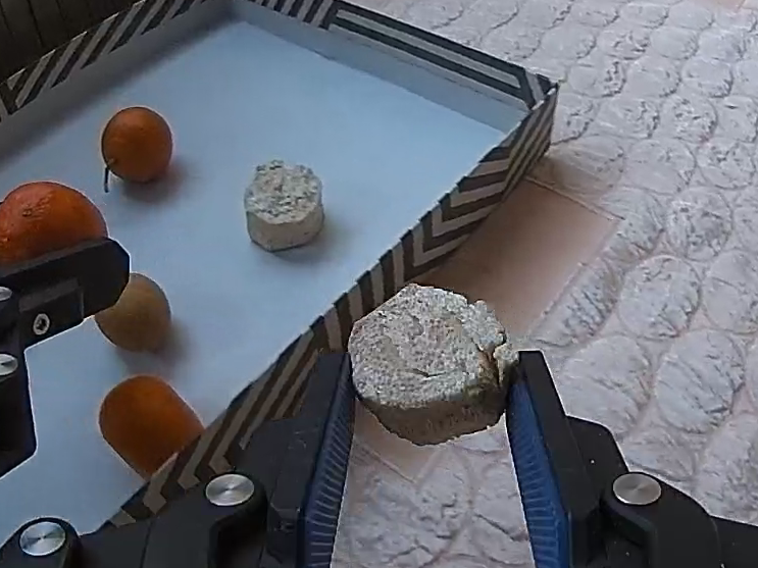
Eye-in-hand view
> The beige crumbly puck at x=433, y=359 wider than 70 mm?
no
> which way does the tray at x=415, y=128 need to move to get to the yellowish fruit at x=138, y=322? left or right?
left
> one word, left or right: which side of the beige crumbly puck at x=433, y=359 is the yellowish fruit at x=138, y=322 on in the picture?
left
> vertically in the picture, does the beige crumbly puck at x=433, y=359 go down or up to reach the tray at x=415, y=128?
up
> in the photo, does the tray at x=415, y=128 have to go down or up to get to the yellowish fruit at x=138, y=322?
down
